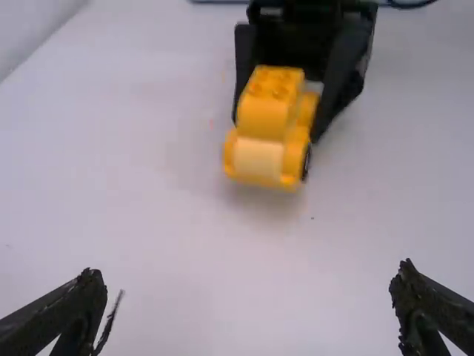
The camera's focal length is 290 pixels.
Range to the yellow car (cm)? Use a full sentence.
Along the camera's viewing axis, the yellow car is 18.5 centimeters out.
Work out how long the yellow car is. (in cm) Use a full sentence.
Measured end to end, the yellow car is approximately 8.4 centimeters.
Quick check: width of the yellow car (cm)? Use a full sentence.
A grasp on the yellow car requires a jaw opening of about 4.9 centimeters.
